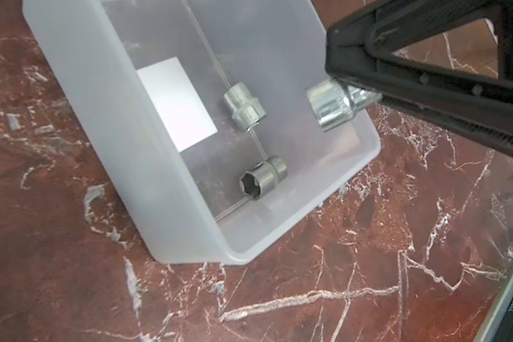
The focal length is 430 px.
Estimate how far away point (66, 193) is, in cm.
18.5
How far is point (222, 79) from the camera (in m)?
0.255
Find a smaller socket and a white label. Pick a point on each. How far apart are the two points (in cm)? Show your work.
Smaller socket: pixel (259, 179), depth ≈ 22.8 cm
White label: pixel (187, 121), depth ≈ 23.1 cm
Gap in the image plane ≈ 4.9 cm
Depth gap = 23.1 - 22.8 = 0.3 cm
Distance = √(gap in the image plane² + depth gap²) = √(4.9² + 0.3²) = 4.9 cm
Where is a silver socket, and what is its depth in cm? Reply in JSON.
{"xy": [335, 100], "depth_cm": 14.8}
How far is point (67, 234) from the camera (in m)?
0.181
